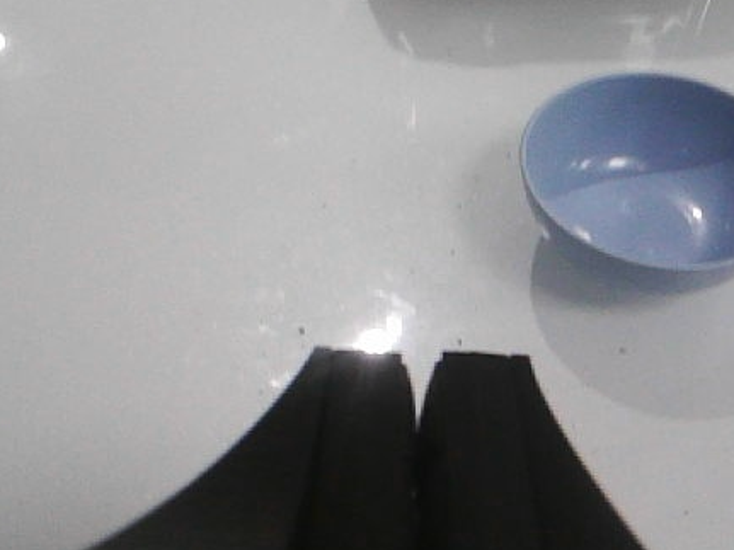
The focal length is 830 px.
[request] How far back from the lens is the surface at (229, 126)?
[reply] The depth is 51.1 centimetres.
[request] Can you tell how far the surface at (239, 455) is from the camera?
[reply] 8.9 centimetres, roughly.
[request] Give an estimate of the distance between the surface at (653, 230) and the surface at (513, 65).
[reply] The distance is about 15.7 centimetres.
